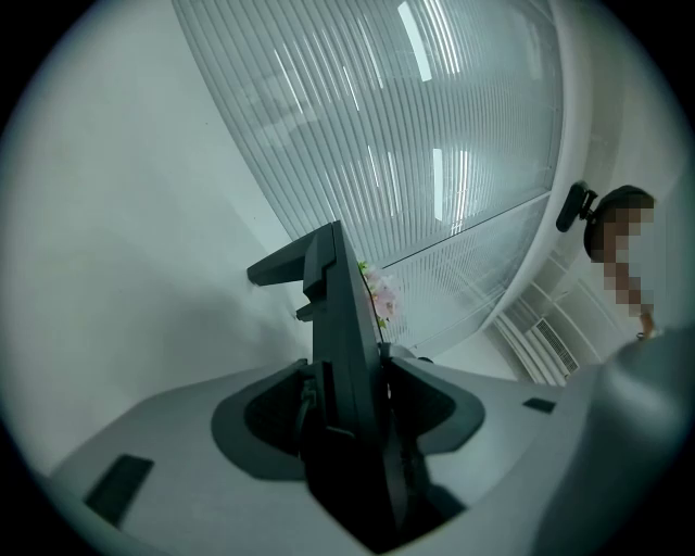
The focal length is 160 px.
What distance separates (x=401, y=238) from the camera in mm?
558

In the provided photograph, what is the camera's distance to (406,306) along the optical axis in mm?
844

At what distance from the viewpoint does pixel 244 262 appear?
0.186 m

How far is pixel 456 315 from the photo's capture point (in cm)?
124.4

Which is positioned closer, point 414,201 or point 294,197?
point 294,197

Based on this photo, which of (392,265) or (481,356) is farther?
(481,356)

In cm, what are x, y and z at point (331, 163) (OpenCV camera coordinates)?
(-3.8, -27.6, 34.3)

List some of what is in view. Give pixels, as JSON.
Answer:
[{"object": "telephone", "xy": [331, 292]}]

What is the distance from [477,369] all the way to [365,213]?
2813 mm

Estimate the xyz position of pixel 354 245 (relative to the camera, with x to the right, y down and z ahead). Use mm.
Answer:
(22, -106, 525)

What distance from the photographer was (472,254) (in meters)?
0.746

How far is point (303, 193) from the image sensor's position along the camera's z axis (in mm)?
374

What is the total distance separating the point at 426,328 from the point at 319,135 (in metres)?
1.303

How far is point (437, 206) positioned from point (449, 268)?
0.371 meters

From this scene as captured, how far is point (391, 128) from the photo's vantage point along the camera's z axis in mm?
315

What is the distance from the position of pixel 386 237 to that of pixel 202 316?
1.732 feet

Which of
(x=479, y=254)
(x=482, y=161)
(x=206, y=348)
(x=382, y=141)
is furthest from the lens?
(x=479, y=254)

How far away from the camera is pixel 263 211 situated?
30.6cm
